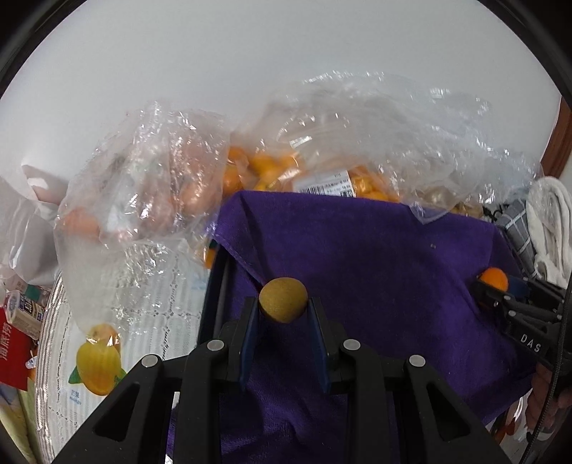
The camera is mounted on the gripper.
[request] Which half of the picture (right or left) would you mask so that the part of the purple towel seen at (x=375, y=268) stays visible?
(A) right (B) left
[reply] B
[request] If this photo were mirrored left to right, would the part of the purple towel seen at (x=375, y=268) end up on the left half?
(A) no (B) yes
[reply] B
